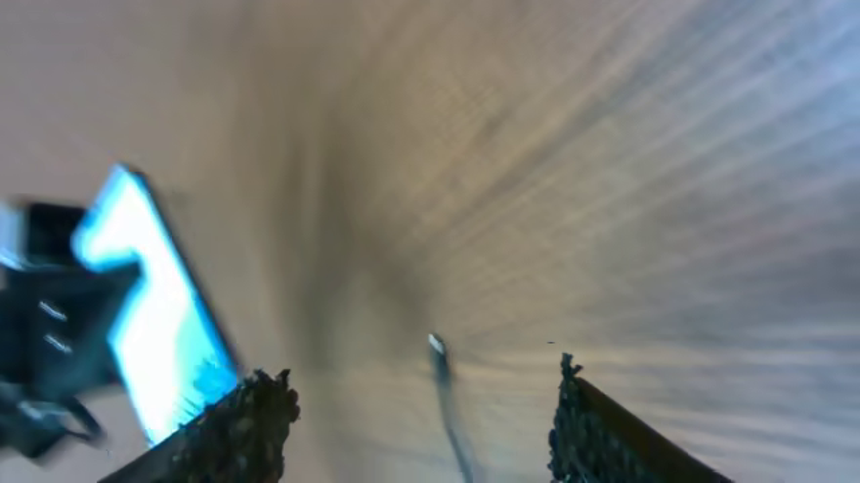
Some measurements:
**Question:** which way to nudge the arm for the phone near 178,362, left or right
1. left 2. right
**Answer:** 1

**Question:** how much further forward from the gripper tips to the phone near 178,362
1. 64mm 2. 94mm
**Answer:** 2

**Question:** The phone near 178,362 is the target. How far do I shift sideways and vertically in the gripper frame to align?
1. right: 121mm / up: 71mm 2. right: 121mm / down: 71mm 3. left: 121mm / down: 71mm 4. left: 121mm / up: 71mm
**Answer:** 3

